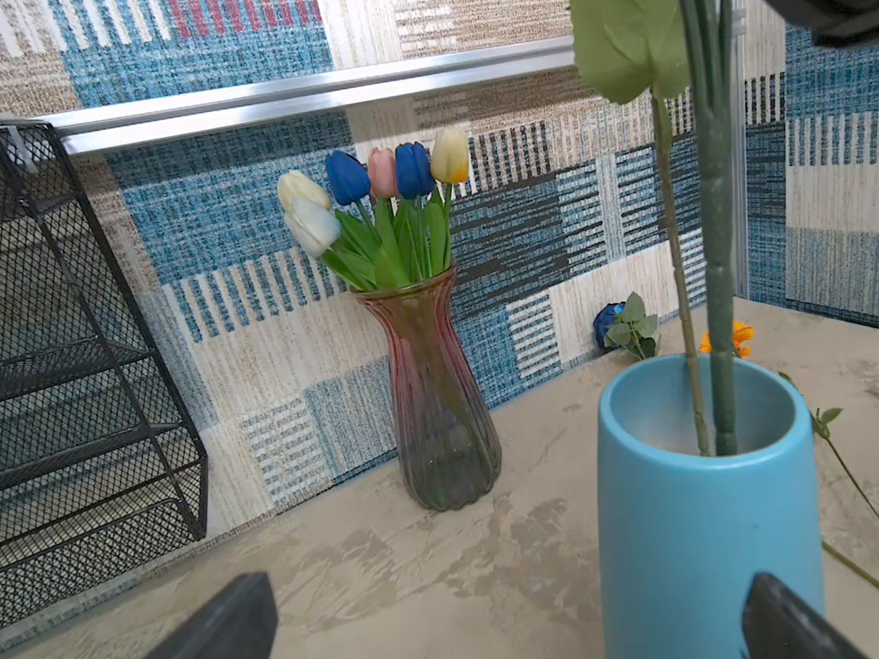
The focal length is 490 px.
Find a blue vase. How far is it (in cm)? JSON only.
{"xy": [702, 524], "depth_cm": 15.3}
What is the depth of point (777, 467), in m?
0.148
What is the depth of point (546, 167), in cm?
65.0
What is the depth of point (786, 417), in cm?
17.3
